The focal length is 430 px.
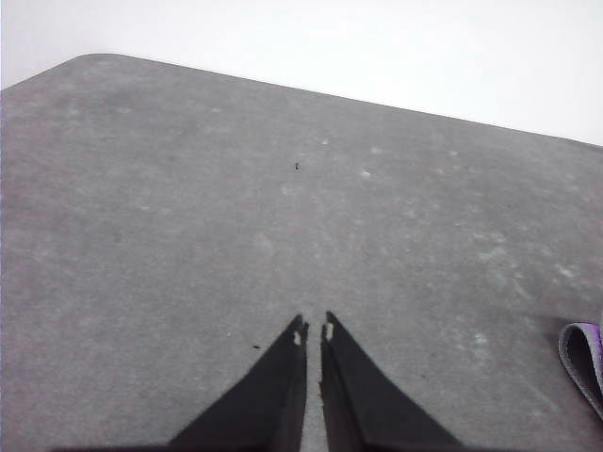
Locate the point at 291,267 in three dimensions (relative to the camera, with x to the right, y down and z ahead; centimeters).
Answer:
(-1.7, 3.2, 31.9)

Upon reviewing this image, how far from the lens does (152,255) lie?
11.90 inches

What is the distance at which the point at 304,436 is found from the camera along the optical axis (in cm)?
21.3

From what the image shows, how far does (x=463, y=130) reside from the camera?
26.53 inches

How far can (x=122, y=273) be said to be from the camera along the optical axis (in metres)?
0.283

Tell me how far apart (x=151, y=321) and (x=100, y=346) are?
2.9cm

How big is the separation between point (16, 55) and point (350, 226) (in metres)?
0.646

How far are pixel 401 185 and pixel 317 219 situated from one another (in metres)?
0.138

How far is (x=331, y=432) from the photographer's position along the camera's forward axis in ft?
0.318

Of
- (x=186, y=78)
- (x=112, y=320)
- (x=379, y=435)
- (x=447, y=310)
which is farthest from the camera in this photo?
(x=186, y=78)

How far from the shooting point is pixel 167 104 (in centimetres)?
54.1

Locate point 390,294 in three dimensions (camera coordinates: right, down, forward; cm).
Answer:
(5.7, 5.1, 31.5)

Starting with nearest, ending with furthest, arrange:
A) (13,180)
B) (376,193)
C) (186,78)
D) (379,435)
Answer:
(379,435), (13,180), (376,193), (186,78)

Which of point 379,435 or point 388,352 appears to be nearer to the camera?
point 379,435

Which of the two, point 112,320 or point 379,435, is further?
point 112,320

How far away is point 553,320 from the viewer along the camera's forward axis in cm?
32.3

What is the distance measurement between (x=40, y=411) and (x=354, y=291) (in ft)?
0.642

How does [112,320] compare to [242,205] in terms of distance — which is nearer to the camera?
[112,320]

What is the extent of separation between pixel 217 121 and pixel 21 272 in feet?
1.007

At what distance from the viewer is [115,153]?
16.33 inches

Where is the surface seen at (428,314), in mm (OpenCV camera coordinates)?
(81, 63, 305)

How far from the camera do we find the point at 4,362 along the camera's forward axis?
21.6 cm

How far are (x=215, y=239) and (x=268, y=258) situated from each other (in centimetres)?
4.5
